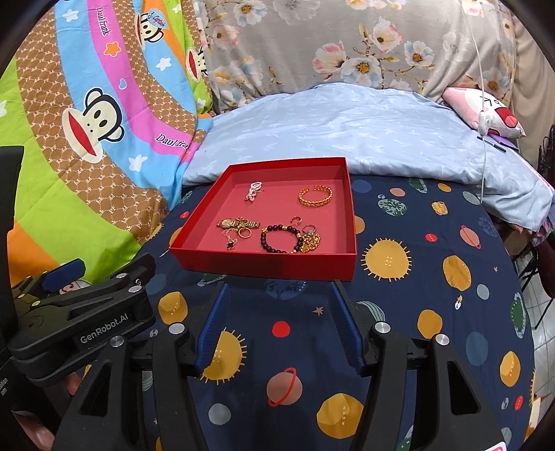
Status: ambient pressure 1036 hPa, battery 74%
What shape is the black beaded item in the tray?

Round

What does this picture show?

A black two-fingered gripper is held over a bed with a planet-patterned dark blue sheet, where a red tray holds several pieces of jewelry.

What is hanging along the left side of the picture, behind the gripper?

A colorful cartoon-print curtain or cloth

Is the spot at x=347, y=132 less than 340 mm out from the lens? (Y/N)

N

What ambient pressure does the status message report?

The reported ambient pressure is 1036 hPa.

